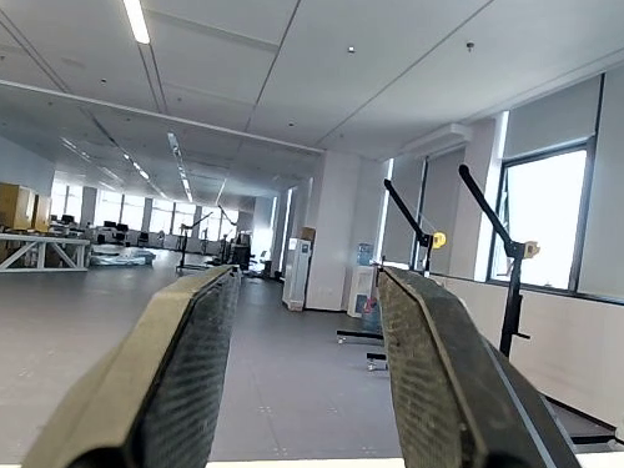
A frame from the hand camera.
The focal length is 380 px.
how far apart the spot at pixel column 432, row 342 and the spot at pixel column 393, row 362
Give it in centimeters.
About 2.4 centimeters.
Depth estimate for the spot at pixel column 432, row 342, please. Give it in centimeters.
About 6.5 centimeters.
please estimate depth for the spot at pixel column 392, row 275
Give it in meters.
About 0.086 meters.
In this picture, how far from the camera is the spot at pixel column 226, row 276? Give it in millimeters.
About 92 millimeters.
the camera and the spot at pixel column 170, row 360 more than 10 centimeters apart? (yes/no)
No.
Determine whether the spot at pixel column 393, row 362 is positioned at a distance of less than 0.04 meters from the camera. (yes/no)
No.
